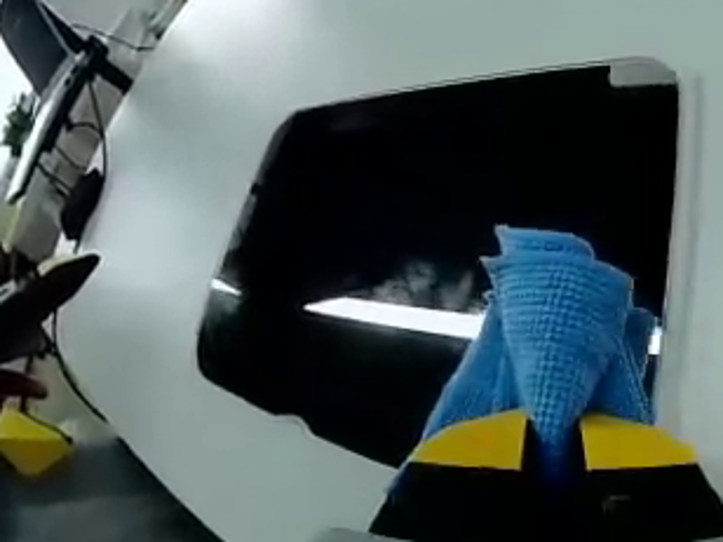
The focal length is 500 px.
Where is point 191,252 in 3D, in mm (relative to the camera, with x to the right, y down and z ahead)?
(-116, -9, 319)

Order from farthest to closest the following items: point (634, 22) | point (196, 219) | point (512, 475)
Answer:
point (196, 219), point (634, 22), point (512, 475)

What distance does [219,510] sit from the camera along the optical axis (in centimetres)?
22.1

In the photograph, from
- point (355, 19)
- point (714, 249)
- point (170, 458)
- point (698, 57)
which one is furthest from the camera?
point (355, 19)

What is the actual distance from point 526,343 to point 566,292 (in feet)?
0.046

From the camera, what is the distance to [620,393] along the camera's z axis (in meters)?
0.096

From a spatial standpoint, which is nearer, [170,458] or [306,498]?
[306,498]

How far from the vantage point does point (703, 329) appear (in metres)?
0.110

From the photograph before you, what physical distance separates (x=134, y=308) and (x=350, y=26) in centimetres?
26.1

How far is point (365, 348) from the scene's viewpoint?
184mm

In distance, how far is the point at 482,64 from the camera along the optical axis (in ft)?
0.671

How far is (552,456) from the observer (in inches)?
3.53

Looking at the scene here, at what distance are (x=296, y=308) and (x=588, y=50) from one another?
16.6cm

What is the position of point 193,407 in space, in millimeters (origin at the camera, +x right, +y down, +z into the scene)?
(-97, 76, 259)

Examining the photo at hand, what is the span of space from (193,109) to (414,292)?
1.168 feet

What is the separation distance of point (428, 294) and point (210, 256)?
174 millimetres

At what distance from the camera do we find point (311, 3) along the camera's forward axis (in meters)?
0.370

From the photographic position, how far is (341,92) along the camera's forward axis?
269 millimetres

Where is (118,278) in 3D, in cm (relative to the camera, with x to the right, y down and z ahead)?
(-22.4, 1.5, 41.0)

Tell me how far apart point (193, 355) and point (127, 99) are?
625 mm

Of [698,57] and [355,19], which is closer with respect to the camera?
[698,57]

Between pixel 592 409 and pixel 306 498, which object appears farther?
pixel 306 498

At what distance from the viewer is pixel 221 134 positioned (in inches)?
14.26
